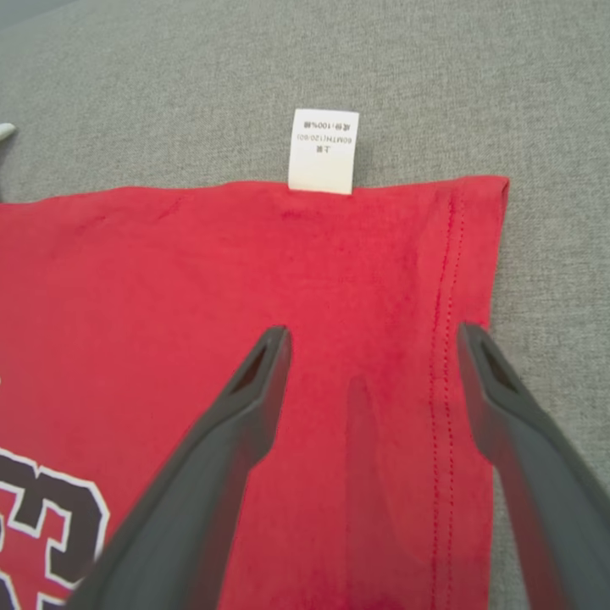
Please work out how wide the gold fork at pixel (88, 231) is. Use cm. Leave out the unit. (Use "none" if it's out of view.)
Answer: none
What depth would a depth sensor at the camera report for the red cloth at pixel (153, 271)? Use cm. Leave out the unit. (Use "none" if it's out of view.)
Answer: 18.6
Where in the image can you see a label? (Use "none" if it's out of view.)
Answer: (323, 151)
